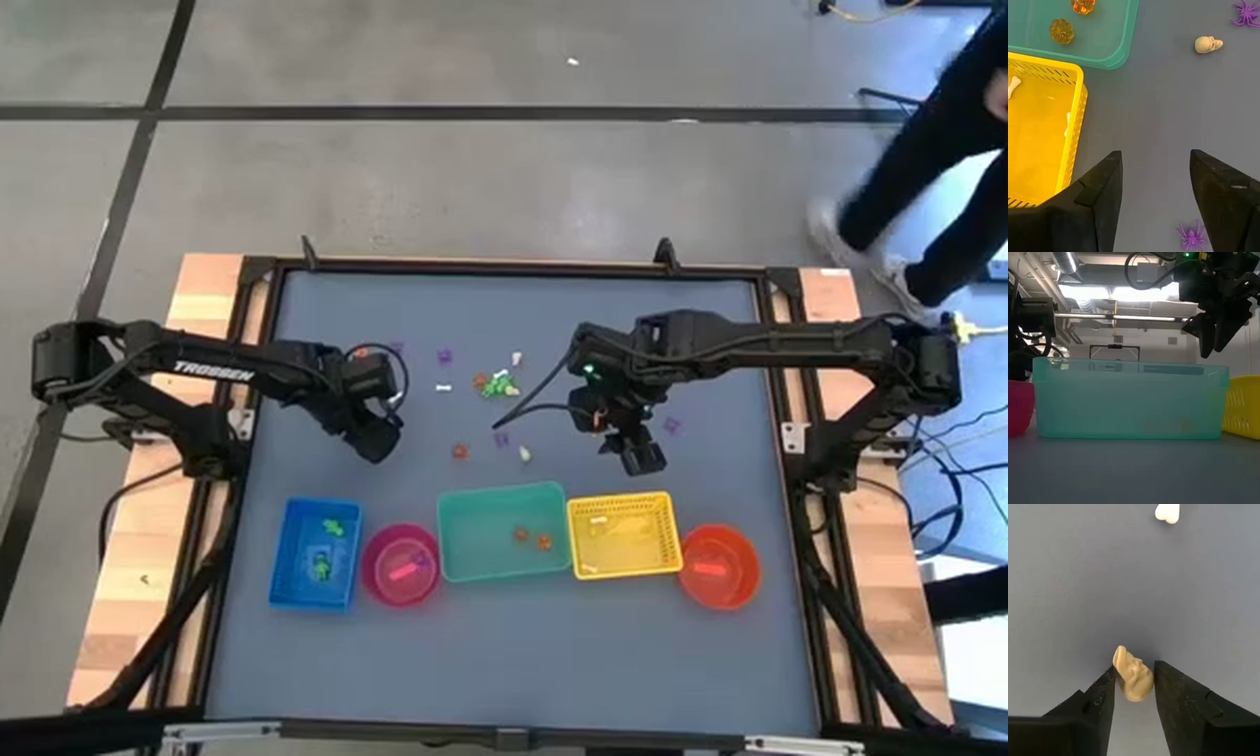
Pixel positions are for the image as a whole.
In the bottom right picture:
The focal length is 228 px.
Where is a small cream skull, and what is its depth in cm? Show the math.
Location: (1132, 674)
Opposite edges: (1119, 645), (1145, 697)
Size in pixels = √((1145 - 1119)² + (697 - 645)²) = 58 px
Actual size ≈ 2.6 cm
Depth = focal length · actual size / size in pixels = 228 · 2.6 / 58 = 10.2 cm
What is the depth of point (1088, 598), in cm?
9.9
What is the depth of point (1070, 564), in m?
0.095
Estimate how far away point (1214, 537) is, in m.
0.092
